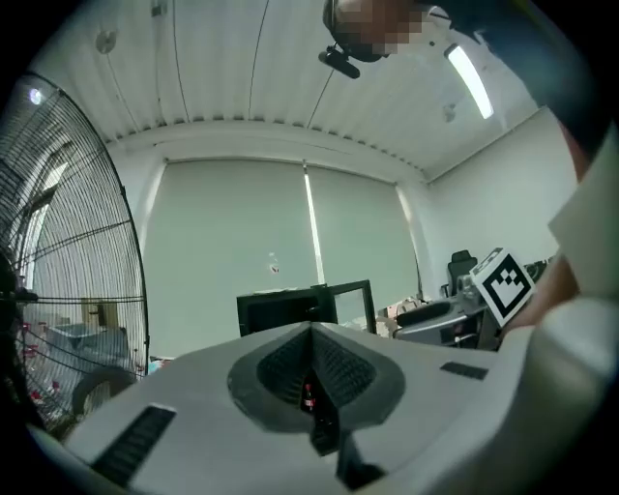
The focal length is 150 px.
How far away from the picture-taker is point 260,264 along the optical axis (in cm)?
123.4

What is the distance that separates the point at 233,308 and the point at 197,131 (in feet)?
6.01

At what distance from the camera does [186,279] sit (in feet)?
3.25

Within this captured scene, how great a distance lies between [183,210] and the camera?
1091mm

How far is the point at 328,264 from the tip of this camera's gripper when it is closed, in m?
1.35

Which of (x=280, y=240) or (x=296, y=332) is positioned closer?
(x=296, y=332)

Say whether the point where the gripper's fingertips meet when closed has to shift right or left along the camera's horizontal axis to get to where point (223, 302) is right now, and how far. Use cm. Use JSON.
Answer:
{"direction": "left", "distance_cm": 69.5}

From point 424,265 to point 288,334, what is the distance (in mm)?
2414

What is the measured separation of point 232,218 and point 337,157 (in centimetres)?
146.3

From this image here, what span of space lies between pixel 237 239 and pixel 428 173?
3213 millimetres

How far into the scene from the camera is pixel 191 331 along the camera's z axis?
0.92m

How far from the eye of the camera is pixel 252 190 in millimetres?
1360

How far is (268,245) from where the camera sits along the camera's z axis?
1.29 meters

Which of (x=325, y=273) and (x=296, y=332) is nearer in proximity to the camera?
(x=296, y=332)

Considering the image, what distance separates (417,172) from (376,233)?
5.786 ft

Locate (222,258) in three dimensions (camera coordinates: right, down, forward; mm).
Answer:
(-718, 74, 1137)

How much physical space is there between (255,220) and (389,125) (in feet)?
6.64

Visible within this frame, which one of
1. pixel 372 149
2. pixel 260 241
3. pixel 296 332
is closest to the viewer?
pixel 296 332

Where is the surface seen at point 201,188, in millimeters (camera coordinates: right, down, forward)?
(-1043, -610, 1192)

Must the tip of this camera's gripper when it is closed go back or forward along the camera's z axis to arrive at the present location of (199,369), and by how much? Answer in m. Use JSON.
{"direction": "back", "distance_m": 0.064}

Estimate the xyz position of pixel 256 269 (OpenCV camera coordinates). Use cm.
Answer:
(-43.9, 16.7, 121.5)

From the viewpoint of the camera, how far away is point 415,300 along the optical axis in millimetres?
1471

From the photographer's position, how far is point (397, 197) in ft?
6.92

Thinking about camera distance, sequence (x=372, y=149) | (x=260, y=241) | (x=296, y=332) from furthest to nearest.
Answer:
1. (x=372, y=149)
2. (x=260, y=241)
3. (x=296, y=332)

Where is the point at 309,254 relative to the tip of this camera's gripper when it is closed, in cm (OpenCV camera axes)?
(1.2, -0.6, 129.7)

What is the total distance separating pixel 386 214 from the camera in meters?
1.92
